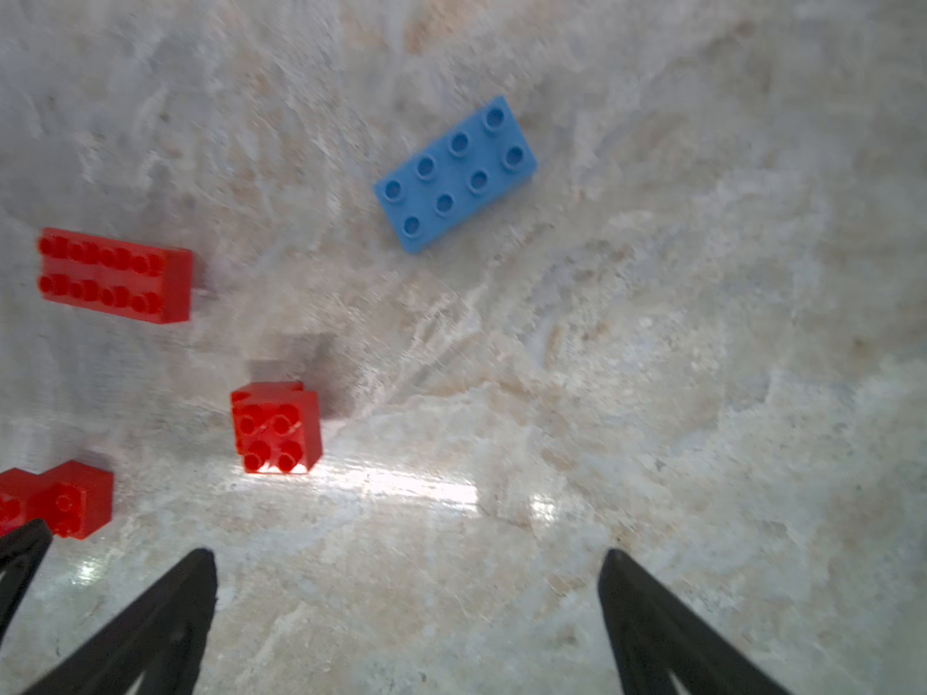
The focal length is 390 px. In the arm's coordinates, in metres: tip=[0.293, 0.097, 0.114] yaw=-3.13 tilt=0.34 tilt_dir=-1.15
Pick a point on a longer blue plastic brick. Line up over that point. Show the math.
Longer blue plastic brick: at (479, 160)
Spot straight below the gripper: (447, 420)
Error right in the image ~ 0.012 m
Error up in the image ~ 0.113 m
Image right, in the arm's axes = (cos(yaw), sin(yaw)) = (cos(-3.13), sin(-3.13)) = (-1.000, -0.012)
Image up, in the arm's axes = (-sin(yaw), cos(yaw)) = (0.012, -1.000)
Move = error right * image right + error up * image up = 0.012 * (-1.000, -0.012) + 0.113 * (0.012, -1.000) = (-0.011, -0.113) m
New position = tip + move = (0.293, 0.097) + (-0.011, -0.113) = (0.282, -0.016) m
Length of the move = sqrt((-0.011)**2 + (-0.113)**2) = 0.114 m
Lined up before the move (within 0.02 m)? 0.114 >= 0.02, so no
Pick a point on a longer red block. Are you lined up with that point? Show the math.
Longer red block: at (112, 276)
Spot straight below the gripper: (447, 420)
Error right in the image ~ -0.150 m
Error up in the image ~ 0.066 m
Image right, in the arm's axes = (cos(yaw), sin(yaw)) = (cos(-3.13), sin(-3.13)) = (-1.000, -0.012)
Image up, in the arm's axes = (-sin(yaw), cos(yaw)) = (0.012, -1.000)
Move = error right * image right + error up * image up = -0.150 * (-1.000, -0.012) + 0.066 * (0.012, -1.000) = (0.151, -0.064) m
New position = tip + move = (0.293, 0.097) + (0.151, -0.064) = (0.444, 0.033) m
Length of the move = sqrt(0.151**2 + (-0.064)**2) = 0.164 m
Lined up (within 0.02 m)? 0.164 >= 0.02, so no
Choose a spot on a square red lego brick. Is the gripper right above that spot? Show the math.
Square red lego brick: at (278, 438)
Spot straight below the gripper: (447, 420)
Error right in the image ~ -0.073 m
Error up in the image ~ 0.000 m
Image right, in the arm's axes = (cos(yaw), sin(yaw)) = (cos(-3.13), sin(-3.13)) = (-1.000, -0.012)
Image up, in the arm's axes = (-sin(yaw), cos(yaw)) = (0.012, -1.000)
Move = error right * image right + error up * image up = -0.073 * (-1.000, -0.012) + 0.000 * (0.012, -1.000) = (0.073, 0.001) m
New position = tip + move = (0.293, 0.097) + (0.073, 0.001) = (0.366, 0.098) m
Length of the move = sqrt(0.073**2 + 0.001**2) = 0.073 m
Lined up (within 0.02 m)? 0.073 >= 0.02, so no
